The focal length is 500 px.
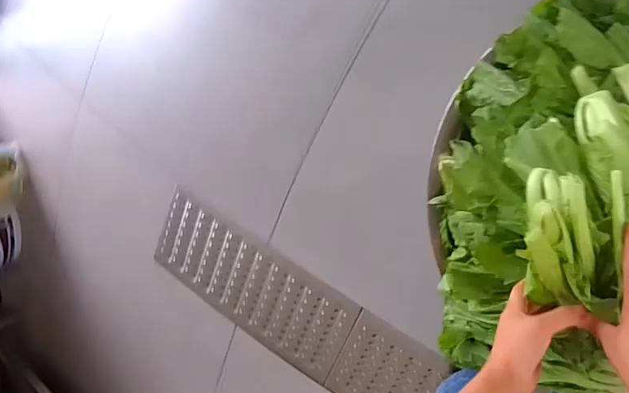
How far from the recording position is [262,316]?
120.9 cm

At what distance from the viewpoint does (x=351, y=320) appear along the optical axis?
1088 millimetres

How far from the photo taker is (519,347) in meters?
0.392

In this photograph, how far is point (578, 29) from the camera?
1.757 ft

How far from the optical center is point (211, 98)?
3.993 feet

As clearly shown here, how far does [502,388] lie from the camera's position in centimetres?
38.1

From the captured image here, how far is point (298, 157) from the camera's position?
111.8 cm

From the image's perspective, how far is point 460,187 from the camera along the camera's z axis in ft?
1.787

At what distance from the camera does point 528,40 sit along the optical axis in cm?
57.0
